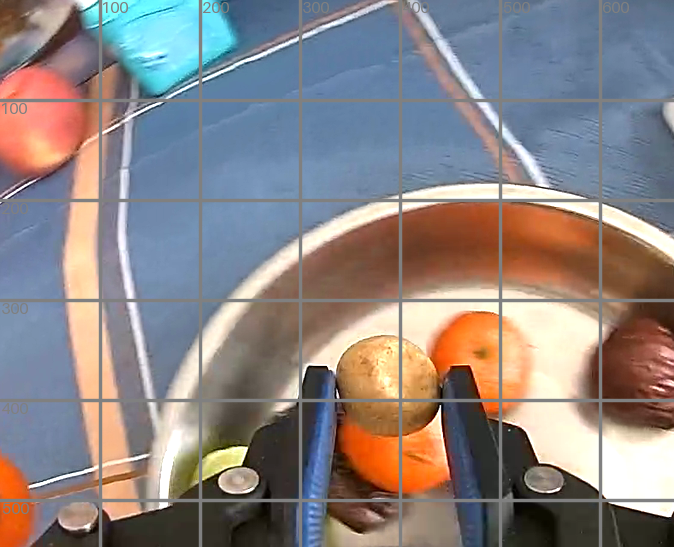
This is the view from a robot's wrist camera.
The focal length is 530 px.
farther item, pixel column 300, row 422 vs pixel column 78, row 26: Pixel column 78, row 26.
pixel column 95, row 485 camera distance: 0.22 m.
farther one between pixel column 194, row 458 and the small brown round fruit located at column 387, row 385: Pixel column 194, row 458.
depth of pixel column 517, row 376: 0.16 m.
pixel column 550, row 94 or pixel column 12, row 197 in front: Pixel column 550, row 94.
